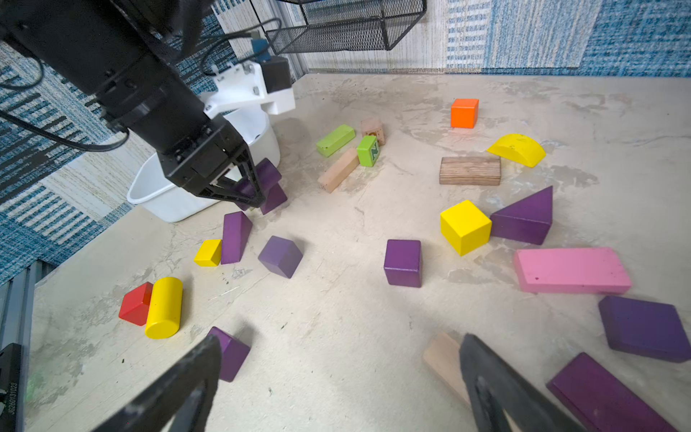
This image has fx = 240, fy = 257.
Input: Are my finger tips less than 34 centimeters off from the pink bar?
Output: yes
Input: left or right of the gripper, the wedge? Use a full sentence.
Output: With the gripper as reference, the wedge sits to the right.
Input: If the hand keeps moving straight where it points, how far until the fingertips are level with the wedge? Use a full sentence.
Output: The wedge lies ahead of the gripper tips, along the gripper axis, by 11.5 centimeters.
